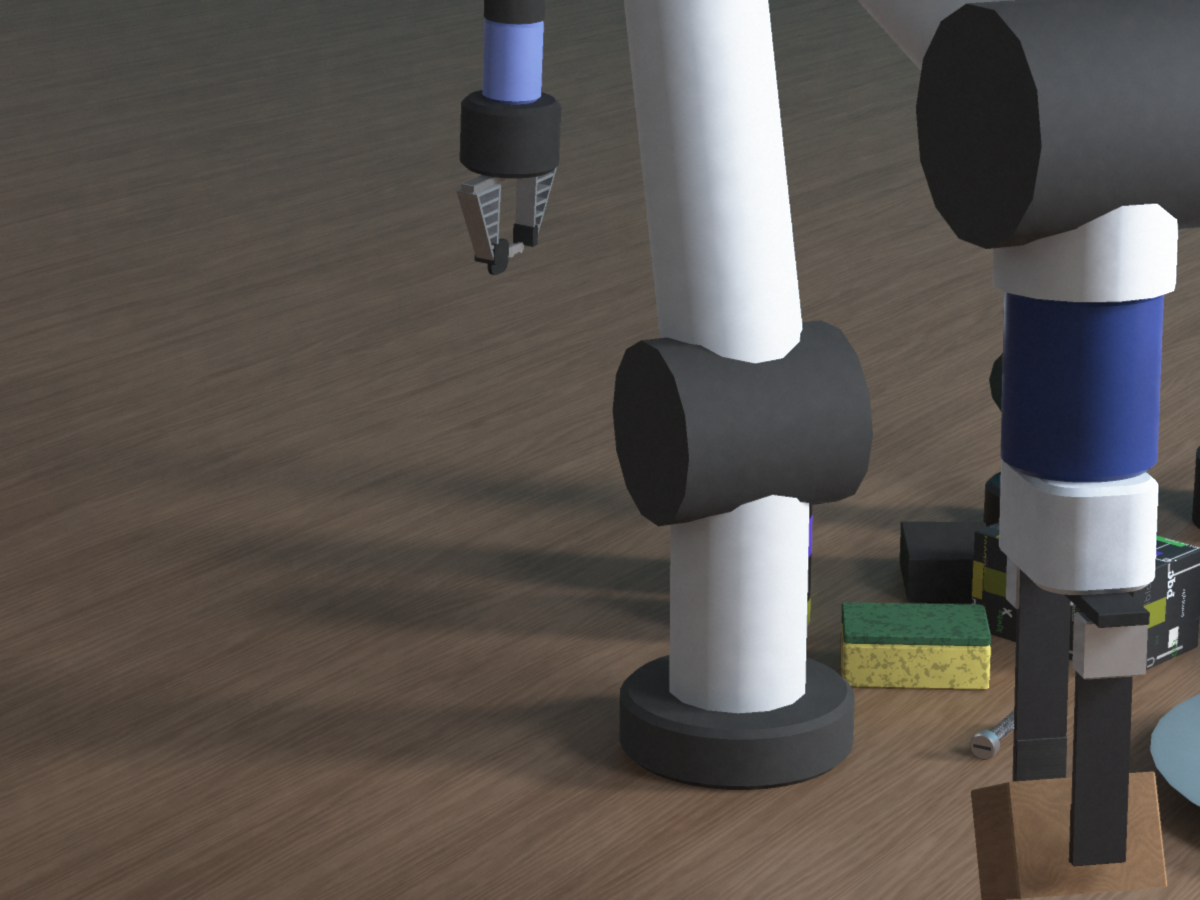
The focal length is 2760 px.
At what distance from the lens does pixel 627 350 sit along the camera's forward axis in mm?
1480

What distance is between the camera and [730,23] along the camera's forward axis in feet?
4.73

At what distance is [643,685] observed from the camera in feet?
5.03

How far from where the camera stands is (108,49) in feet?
12.92

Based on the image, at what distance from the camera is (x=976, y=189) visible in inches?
44.33

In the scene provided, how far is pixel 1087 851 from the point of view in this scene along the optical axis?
1.18 m

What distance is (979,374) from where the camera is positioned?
2.28 m

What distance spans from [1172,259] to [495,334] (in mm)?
1309

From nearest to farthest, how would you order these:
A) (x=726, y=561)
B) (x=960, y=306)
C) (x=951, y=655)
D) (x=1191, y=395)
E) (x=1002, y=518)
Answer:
1. (x=1002, y=518)
2. (x=726, y=561)
3. (x=951, y=655)
4. (x=1191, y=395)
5. (x=960, y=306)

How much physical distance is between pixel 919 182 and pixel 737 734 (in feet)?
5.40

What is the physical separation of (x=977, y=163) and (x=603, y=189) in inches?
74.27

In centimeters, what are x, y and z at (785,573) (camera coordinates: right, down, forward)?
(9.9, 6.6, 148.0)

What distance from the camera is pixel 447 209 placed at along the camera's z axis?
289.9 centimetres

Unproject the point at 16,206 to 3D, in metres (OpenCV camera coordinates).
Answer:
(-0.617, -0.257, 2.916)

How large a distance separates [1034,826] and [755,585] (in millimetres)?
315

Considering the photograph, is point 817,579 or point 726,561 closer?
point 726,561

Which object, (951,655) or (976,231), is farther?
(951,655)

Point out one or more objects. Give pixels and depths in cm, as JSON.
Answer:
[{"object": "bolt", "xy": [991, 738], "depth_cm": 151.5}, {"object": "sponge", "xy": [915, 646], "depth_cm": 161.0}]
